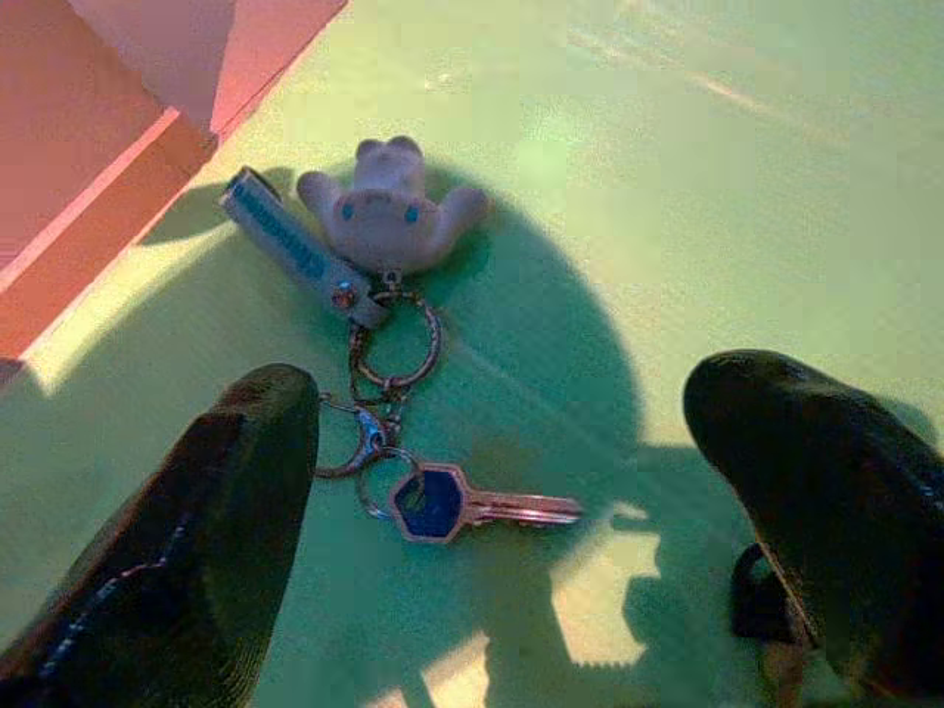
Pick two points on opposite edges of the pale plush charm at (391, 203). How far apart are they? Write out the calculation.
True span ≈ 3.5 cm
Opposite edges: (354, 166), (445, 257)
Span in pixels = √((445 - 354)² + (257 - 166)²) = 129 px
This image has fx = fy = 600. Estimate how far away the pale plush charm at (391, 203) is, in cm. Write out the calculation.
Depth = focal length × true span / span in pixels = 600 × 3.5 / 129 = 16.3 cm
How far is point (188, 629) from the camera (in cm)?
6.0
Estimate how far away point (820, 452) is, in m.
0.071
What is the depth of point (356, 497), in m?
0.153
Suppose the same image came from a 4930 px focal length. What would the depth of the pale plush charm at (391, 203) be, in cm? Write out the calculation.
Depth = focal length × true span / span in pixels = 4930 × 3.5 / 129 = 133.8 cm
